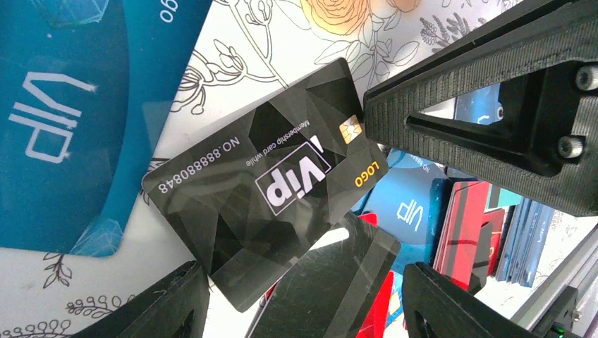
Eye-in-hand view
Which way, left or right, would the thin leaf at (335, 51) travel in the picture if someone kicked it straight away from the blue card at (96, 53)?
right
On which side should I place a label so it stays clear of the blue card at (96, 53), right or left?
right
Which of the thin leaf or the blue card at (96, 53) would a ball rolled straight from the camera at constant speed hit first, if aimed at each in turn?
the blue card
